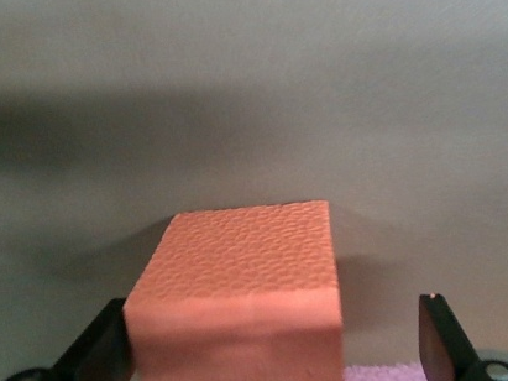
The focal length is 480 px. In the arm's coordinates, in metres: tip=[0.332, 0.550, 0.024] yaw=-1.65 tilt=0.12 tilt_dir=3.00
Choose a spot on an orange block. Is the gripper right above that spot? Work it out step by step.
Orange block: pixel (232, 314)
Going straight down, the gripper lands at: (280, 302)
Error right in the picture ≈ -0.010 m
Error up in the picture ≈ 0.017 m (measured in the arm's xy plane; from this camera angle, the point appears below the landing spot)
Picture right, in the arm's axes = (cos(yaw), sin(yaw)) = (cos(-1.65), sin(-1.65)) = (-0.079, -0.997)
Picture up, in the arm's axes = (-sin(yaw), cos(yaw)) = (0.997, -0.079)
Move = error right × picture right + error up × picture up = -0.010 × (-0.079, -0.997) + 0.017 × (0.997, -0.079) = (0.018, 0.009) m
Target = tip + move = (0.332, 0.550) + (0.018, 0.009) = (0.350, 0.559) m
Length of the move = √(0.018² + 0.009²) = 0.02012 m
Lined up (within 0.02 m)? 0.02012 ≥ 0.02, so no
